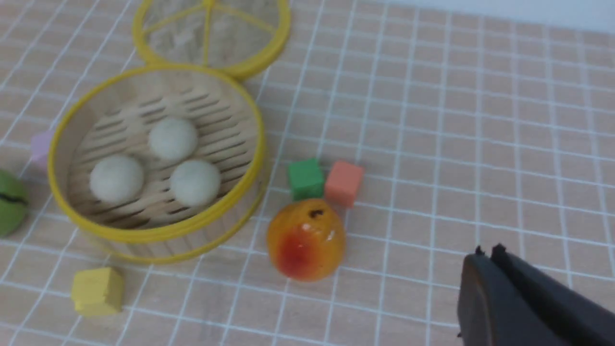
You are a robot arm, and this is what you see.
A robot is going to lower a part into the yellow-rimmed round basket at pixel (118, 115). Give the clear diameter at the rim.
8.5 inches

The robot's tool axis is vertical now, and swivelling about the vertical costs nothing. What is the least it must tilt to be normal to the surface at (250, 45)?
16 degrees

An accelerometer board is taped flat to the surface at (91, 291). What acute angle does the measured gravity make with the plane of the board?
86 degrees

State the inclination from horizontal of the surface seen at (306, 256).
58 degrees

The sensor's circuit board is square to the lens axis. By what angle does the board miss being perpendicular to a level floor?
58 degrees

